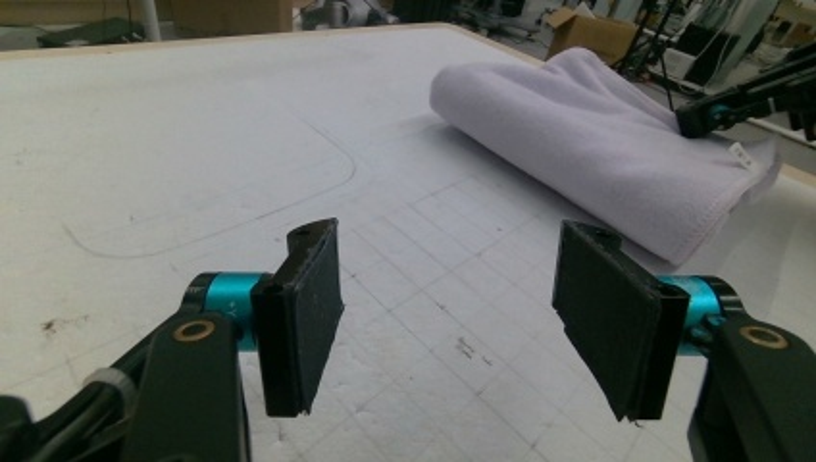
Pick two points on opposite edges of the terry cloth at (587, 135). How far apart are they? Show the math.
Actual span ≈ 18.3 cm
Edge pixels: (448, 67), (733, 207)
Span in the image = √((733 − 448)² + (207 − 67)²) = 318 px
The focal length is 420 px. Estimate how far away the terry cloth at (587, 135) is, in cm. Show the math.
Distance = focal length × actual span / span in the image = 420 × 18.3 / 318 = 24.2 cm
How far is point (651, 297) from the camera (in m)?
0.068
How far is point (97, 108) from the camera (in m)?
0.251
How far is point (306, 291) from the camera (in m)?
0.077
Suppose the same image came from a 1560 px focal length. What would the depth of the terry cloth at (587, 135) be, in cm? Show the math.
Distance = focal length × actual span / span in the image = 1560 × 18.3 / 318 = 89.8 cm
